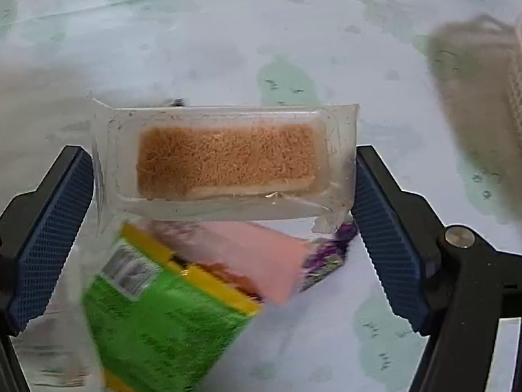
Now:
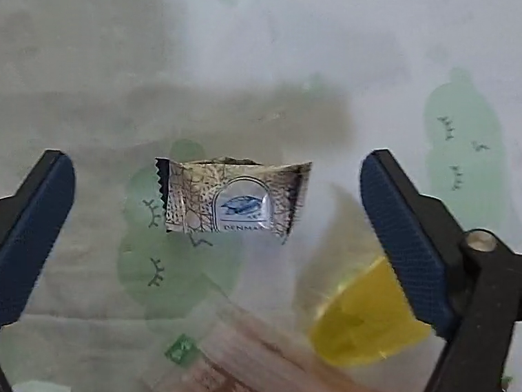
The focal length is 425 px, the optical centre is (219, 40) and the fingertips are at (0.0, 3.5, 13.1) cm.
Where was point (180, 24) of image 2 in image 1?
[122, 61]
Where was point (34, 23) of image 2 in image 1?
[46, 72]
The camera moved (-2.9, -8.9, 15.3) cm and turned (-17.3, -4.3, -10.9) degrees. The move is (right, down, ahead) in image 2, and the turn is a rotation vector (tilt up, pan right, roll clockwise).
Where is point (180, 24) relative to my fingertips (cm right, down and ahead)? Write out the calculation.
Match in image 1: (122, 61)
Lens distortion: small
With the camera's turn undone = (122, 61) rotated by (17.3, 4.3, 10.9) degrees = (162, -85)
Parallax in y = -85 - 24 = -109 px
Pixels from centre = -85 - 40 = -125 px
Depth = (focal length * move down - pixels from centre * move ahead) / parallax = (425 * (-8.9) - (-125) * 15.3) / (-109) = (-3782.5 - (-1912.5)) / (-109) = -1870 / (-109) = 17.2 cm
Right of the camera = (x - centre x) * depth / focal length = (180 - 219) * 17.2 / 425 = -1.6 cm
Down from the camera = (y - centre y) * depth / focal length = (24 - 40) * 17.2 / 425 = -0.6 cm
From the fingertips = (right, down, depth) - fingertips = (-1.6, -0.6, 17.2) - (0.0, 3.5, 13.1) = (-1.6, -4.1, 4.1) cm
Between the fingers? no
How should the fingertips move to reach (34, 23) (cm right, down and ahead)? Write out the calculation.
Match in image 1: (46, 72)
Lens distortion: significant, but it mostly cancels in the depth
With the camera's turn undone = (46, 72) rotated by (17.3, 4.3, 10.9) degrees = (86, -88)
Parallax in y = -88 - 23 = -111 px
Pixels from centre = -88 - 40 = -128 px
Depth = (focal length * move down - pixels from centre * move ahead) / parallax = (425 * (-8.9) - (-128) * 15.3) / (-111) = (-3782.5 - (-1958.4)) / (-111) = -1824.1 / (-111) = 16.4 cm
Right of the camera ≈ -7.7 cm
Down from the camera ≈ -0.7 cm
From the fingertips = (right, down, depth) - fingertips = (-7.7, -0.7, 16.4) - (0.0, 3.5, 13.1) = (-7.7, -4.2, 3.3) cm
Between the fingers? no
